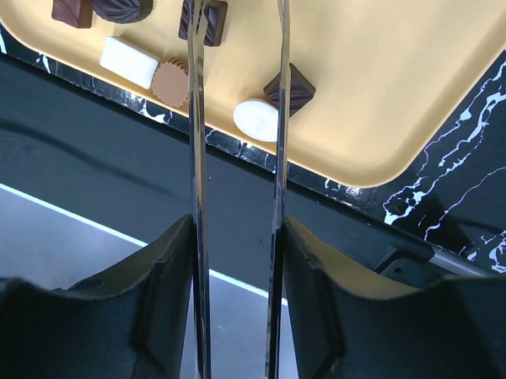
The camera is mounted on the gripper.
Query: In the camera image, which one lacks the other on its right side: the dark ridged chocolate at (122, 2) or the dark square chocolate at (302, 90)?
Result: The dark square chocolate
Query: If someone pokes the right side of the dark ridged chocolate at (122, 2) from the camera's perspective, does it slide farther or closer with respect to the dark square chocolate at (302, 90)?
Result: Farther
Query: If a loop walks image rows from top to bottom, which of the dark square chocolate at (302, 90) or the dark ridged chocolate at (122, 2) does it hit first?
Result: The dark ridged chocolate
